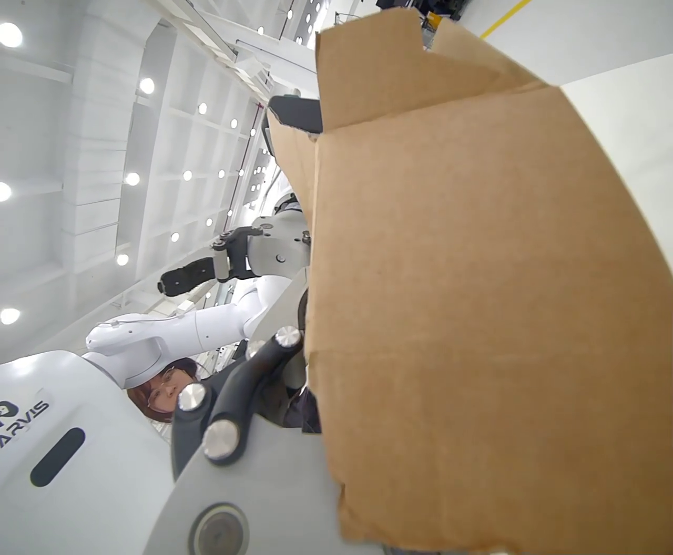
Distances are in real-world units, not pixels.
Question: Quick check: how far is the spot at (88,136) from the spot at (203,119)? Tell me briefly.
Answer: I get 2.33 metres.

Question: Quick check: how far is the spot at (142,180) from the spot at (130,214)? Tell me briefly.
Answer: I get 0.69 metres.

Question: Quick check: how far is the spot at (125,154) from the spot at (92,449)? Tell me briefly.
Answer: I get 5.48 metres.

Question: Give me the range from the camera to the spot at (161,30). Tell me briefly.
Answer: I'd estimate 3.70 metres.

Question: Find the distance between the spot at (92,449) and the camera. Tell me briefly.
Answer: About 0.28 metres from the camera.

Question: What's the camera depth reading for the spot at (142,180)? Tell me briefly.
Answer: Depth: 4.52 metres.

